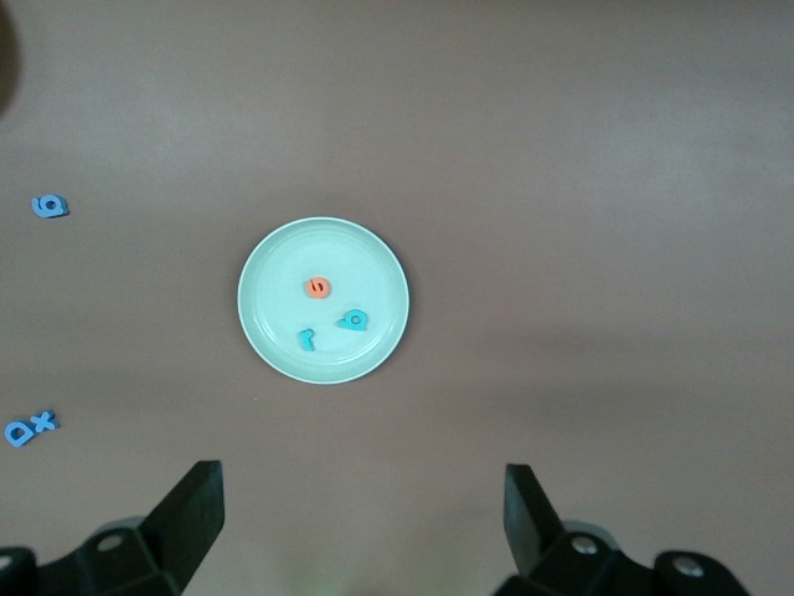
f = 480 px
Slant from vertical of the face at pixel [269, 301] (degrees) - 78°
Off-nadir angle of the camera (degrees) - 10°
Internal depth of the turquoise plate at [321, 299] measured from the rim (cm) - 2.0 cm
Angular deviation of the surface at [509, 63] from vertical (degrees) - 90°
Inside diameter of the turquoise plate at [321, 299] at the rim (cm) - 18.7 cm
